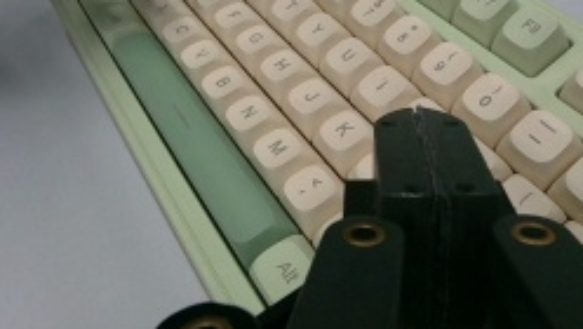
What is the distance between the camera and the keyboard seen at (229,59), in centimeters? 19.0
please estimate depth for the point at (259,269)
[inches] 5.5
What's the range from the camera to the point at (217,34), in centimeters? 20.4
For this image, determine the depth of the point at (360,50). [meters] 0.169
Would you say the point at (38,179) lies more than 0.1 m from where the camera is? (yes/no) Yes.
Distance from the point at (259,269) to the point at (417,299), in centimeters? 7.1
